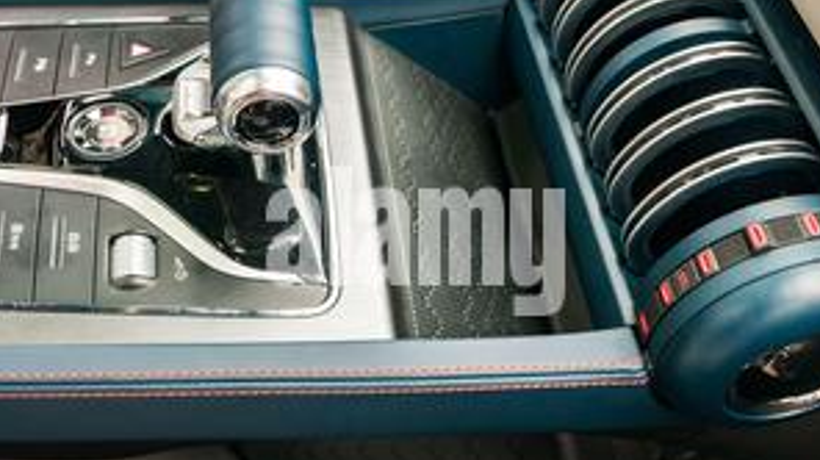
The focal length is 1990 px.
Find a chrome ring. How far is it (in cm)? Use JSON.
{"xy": [657, 76], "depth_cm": 99.2}
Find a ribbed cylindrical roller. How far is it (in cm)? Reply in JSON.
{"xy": [705, 159], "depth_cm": 96.1}
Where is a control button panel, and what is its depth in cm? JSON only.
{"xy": [9, 211], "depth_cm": 99.4}
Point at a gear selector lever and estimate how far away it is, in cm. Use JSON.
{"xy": [261, 45], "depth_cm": 93.1}
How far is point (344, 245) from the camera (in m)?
1.008
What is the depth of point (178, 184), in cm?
101.4
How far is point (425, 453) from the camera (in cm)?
108.1
